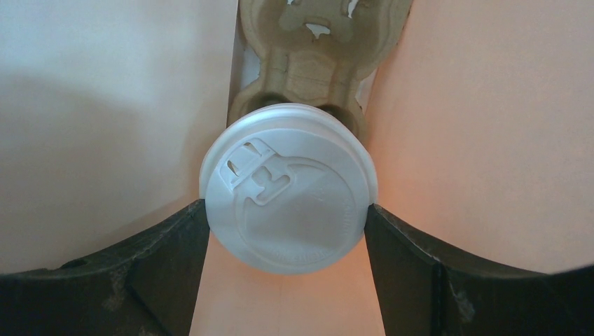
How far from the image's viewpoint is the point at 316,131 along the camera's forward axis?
0.13 meters

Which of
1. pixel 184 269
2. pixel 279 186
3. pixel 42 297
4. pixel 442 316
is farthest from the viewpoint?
pixel 279 186

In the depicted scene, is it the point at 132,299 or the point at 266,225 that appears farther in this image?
the point at 266,225

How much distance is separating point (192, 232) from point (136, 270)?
4.4 centimetres

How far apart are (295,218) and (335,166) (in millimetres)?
30

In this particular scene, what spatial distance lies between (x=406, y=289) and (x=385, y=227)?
26 millimetres

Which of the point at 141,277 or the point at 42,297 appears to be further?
the point at 141,277

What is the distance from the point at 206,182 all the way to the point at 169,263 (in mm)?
48

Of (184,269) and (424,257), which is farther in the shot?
(184,269)

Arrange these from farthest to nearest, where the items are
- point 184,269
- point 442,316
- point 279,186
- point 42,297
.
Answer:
point 279,186, point 184,269, point 442,316, point 42,297

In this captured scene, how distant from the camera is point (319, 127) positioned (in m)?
0.13

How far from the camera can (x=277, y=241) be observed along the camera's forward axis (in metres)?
0.14

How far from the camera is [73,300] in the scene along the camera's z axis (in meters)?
0.06

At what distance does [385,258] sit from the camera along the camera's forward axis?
114 millimetres

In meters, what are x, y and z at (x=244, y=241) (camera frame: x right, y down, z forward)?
(-0.023, 0.033, 0.144)

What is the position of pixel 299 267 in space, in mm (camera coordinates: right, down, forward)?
(3, 48, 150)

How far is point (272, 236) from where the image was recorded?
0.471 ft

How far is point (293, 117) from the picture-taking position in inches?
5.11

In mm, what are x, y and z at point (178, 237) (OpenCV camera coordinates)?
(-40, 23, 106)

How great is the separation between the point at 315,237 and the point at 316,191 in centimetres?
2.4

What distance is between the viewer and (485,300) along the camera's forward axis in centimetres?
5.6

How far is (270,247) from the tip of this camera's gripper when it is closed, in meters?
0.02

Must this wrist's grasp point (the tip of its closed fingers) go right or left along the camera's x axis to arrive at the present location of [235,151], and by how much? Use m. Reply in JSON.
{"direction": "left", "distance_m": 0.022}

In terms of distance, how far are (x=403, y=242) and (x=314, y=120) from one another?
6.1cm

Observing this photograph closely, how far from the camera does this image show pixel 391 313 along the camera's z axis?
108 millimetres

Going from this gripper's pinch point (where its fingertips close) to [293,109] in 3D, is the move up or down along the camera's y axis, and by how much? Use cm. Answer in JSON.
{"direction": "up", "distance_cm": 4.5}

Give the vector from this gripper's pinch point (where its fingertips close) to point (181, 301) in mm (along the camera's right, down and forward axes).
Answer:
(-37, 28, -42)
